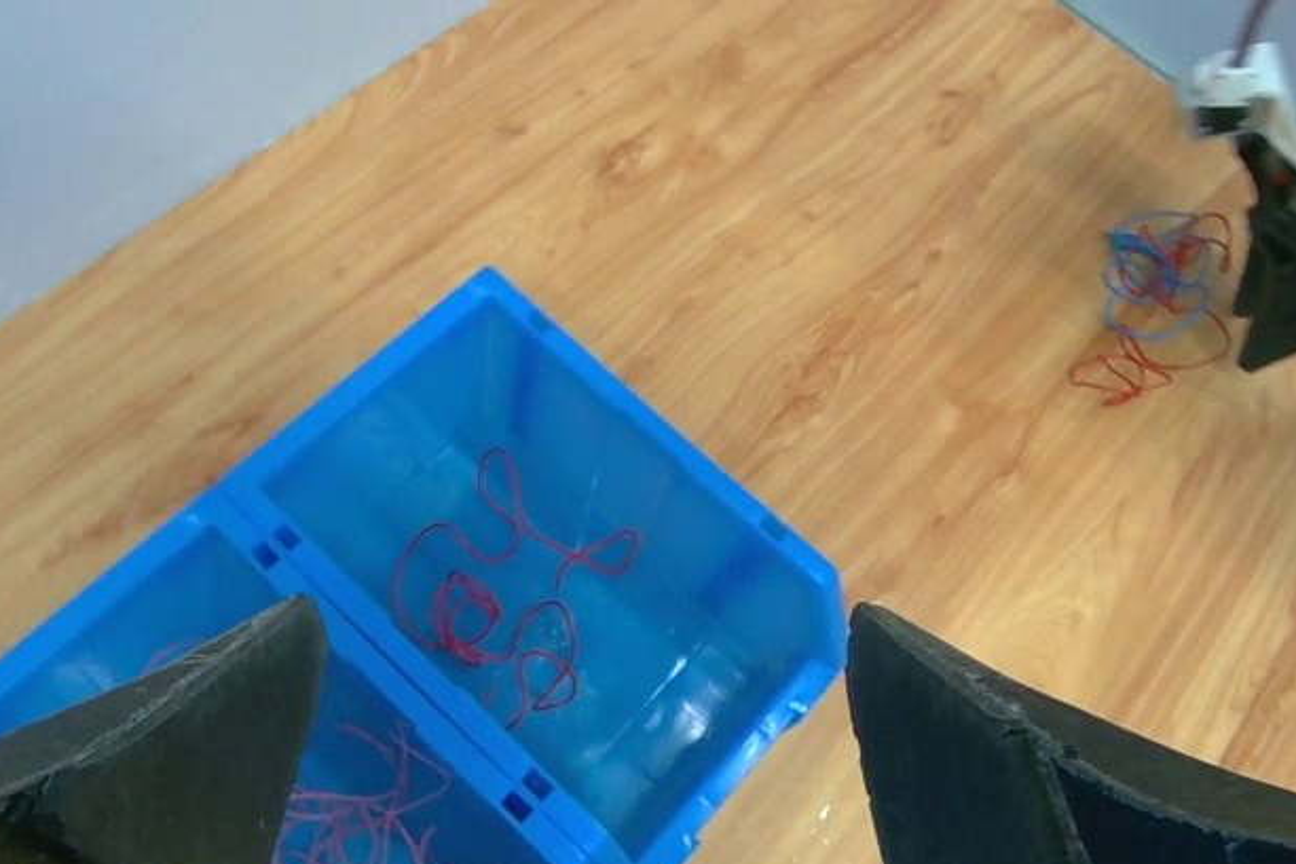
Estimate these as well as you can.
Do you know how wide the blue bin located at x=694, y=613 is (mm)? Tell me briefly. 148 mm or so.
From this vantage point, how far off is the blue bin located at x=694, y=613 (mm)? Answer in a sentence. The depth is 471 mm.
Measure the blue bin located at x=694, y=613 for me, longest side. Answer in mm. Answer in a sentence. I make the blue bin located at x=694, y=613 about 239 mm.
